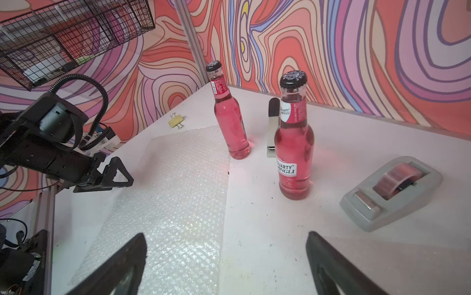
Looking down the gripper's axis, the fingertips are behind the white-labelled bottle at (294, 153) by 140 mm.
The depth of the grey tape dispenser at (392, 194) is 241 mm.
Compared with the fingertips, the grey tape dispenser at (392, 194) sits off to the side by 238 mm to the right.
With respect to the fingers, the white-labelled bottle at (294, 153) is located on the right.
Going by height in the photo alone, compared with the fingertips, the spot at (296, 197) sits higher.
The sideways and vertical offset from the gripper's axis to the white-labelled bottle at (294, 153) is 90 mm to the right and 21 mm down.
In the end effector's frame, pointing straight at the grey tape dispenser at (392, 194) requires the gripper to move down.
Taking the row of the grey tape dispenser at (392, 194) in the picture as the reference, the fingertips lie below it.
